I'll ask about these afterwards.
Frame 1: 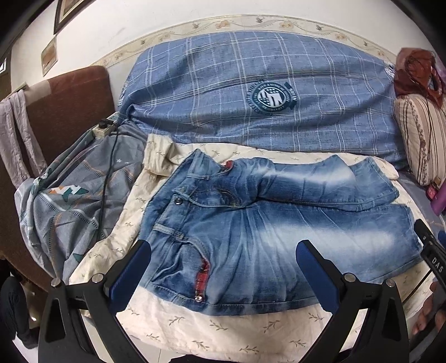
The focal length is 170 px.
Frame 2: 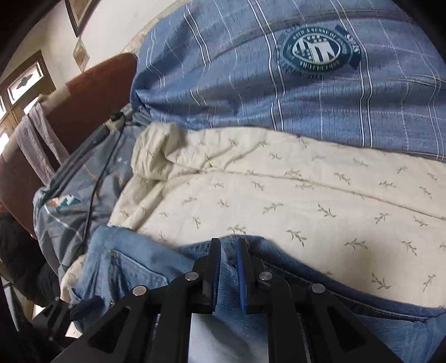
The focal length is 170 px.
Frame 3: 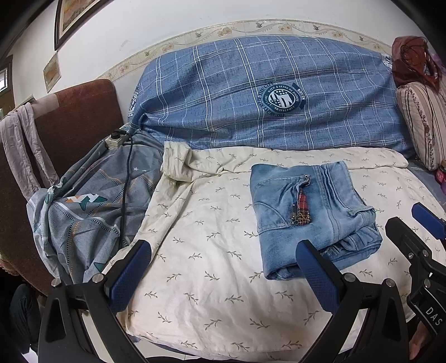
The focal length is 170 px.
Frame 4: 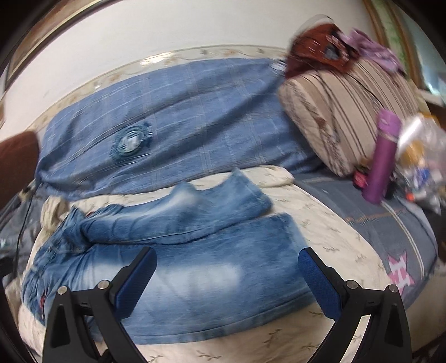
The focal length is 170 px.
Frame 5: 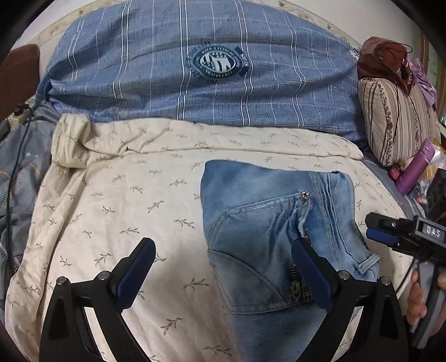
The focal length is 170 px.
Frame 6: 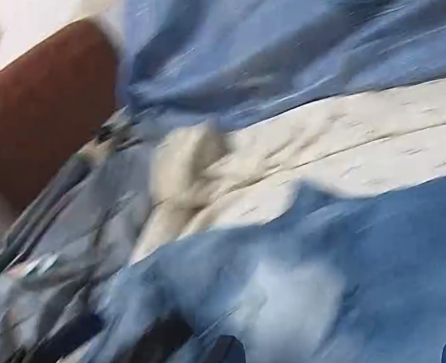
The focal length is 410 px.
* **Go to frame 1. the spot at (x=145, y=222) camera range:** 0.275 m
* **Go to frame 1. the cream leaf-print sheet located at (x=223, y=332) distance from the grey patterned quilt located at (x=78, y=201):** 0.359 m
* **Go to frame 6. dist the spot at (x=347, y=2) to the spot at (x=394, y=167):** 0.237 m
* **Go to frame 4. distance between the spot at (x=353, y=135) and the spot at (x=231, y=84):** 0.400 m
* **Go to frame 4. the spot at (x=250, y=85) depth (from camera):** 0.475 m
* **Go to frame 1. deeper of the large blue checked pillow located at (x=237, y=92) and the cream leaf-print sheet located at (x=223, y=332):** the large blue checked pillow
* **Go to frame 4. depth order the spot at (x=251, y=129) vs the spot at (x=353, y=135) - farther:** the spot at (x=251, y=129)
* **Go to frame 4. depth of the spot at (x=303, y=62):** 0.355 m
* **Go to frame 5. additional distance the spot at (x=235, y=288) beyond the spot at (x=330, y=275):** 0.058 m
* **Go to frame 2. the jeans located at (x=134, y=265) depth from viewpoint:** 0.157 m
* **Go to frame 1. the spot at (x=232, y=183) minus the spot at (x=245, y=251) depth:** 0.061 m
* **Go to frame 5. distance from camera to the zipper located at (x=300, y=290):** 0.110 m
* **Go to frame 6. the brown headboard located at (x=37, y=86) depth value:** 0.981 m
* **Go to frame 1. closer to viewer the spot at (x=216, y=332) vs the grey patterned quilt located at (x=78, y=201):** the spot at (x=216, y=332)
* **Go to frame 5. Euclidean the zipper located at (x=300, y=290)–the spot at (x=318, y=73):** 0.542 m
